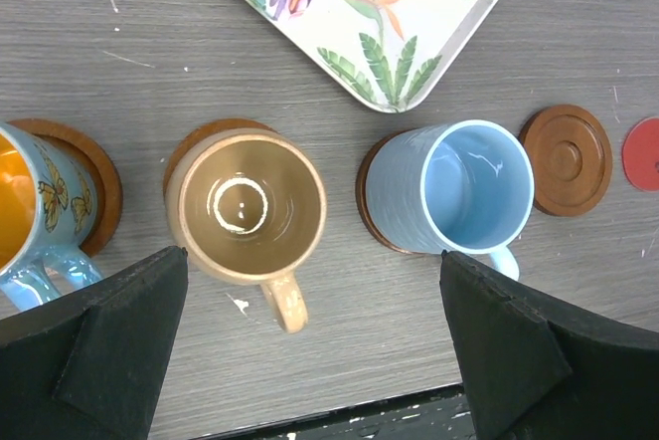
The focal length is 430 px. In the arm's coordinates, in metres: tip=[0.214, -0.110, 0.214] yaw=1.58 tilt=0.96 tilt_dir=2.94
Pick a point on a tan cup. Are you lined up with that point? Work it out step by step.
Tan cup: pixel (242, 184)
Spot straight below the gripper: (252, 244)
Error right in the image ~ -0.006 m
Error up in the image ~ 0.043 m
Image right, in the arm's axes = (cos(yaw), sin(yaw)) = (cos(1.58), sin(1.58)) = (-0.009, 1.000)
Image up, in the arm's axes = (-sin(yaw), cos(yaw)) = (-1.000, -0.009)
Move = error right * image right + error up * image up = -0.006 * (-0.009, 1.000) + 0.043 * (-1.000, -0.009) = (-0.043, -0.006) m
Target = tip + move = (0.214, -0.110) + (-0.043, -0.006) = (0.171, -0.116) m
Length of the move = sqrt((-0.043)**2 + (-0.006)**2) = 0.043 m
Lined up (within 0.02 m)? 0.043 >= 0.02, so no
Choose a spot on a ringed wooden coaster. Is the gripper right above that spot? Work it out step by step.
Ringed wooden coaster: pixel (61, 134)
Spot straight below the gripper: (252, 244)
Error right in the image ~ -0.130 m
Error up in the image ~ 0.076 m
Image right, in the arm's axes = (cos(yaw), sin(yaw)) = (cos(1.58), sin(1.58)) = (-0.009, 1.000)
Image up, in the arm's axes = (-sin(yaw), cos(yaw)) = (-1.000, -0.009)
Move = error right * image right + error up * image up = -0.130 * (-0.009, 1.000) + 0.076 * (-1.000, -0.009) = (-0.075, -0.131) m
Target = tip + move = (0.214, -0.110) + (-0.075, -0.131) = (0.139, -0.241) m
Length of the move = sqrt((-0.075)**2 + (-0.131)**2) = 0.151 m
Lined up (within 0.02 m)? 0.151 >= 0.02, so no
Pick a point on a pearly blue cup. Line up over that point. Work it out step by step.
Pearly blue cup: pixel (450, 174)
Spot straight below the gripper: (252, 244)
Error right in the image ~ 0.175 m
Error up in the image ~ 0.057 m
Image right, in the arm's axes = (cos(yaw), sin(yaw)) = (cos(1.58), sin(1.58)) = (-0.009, 1.000)
Image up, in the arm's axes = (-sin(yaw), cos(yaw)) = (-1.000, -0.009)
Move = error right * image right + error up * image up = 0.175 * (-0.009, 1.000) + 0.057 * (-1.000, -0.009) = (-0.059, 0.174) m
Target = tip + move = (0.214, -0.110) + (-0.059, 0.174) = (0.155, 0.064) m
Length of the move = sqrt((-0.059)**2 + 0.174**2) = 0.184 m
Already lined up (within 0.02 m)? 0.184 >= 0.02, so no
